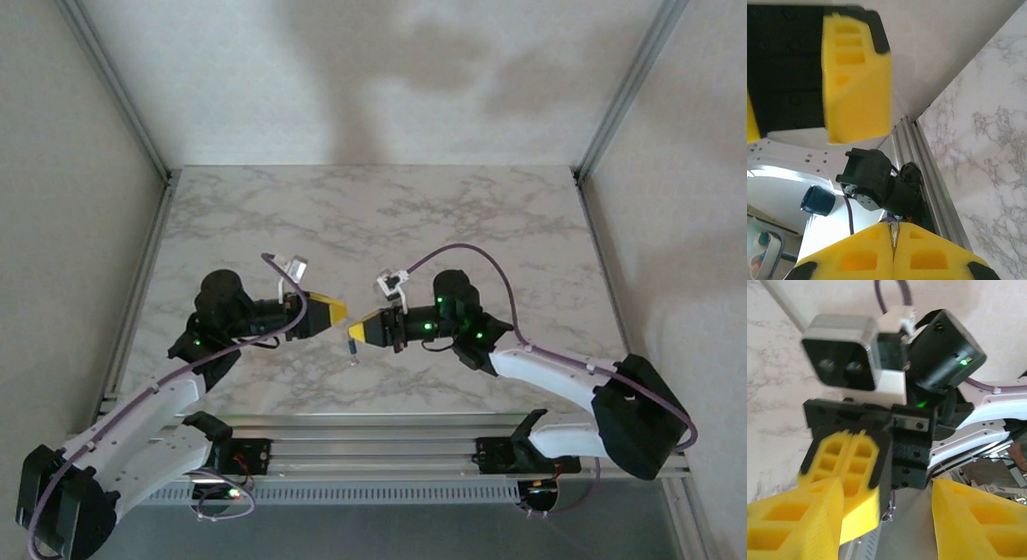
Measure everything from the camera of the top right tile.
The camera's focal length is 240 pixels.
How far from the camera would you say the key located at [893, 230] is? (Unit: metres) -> 0.083 metres.
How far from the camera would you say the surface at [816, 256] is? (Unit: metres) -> 0.066 metres.
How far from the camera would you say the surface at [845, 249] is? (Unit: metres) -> 0.071 metres.
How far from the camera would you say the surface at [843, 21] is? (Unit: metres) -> 0.109 metres.
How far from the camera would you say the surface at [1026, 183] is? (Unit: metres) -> 0.291 metres.
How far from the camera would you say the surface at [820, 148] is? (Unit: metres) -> 0.753 metres.
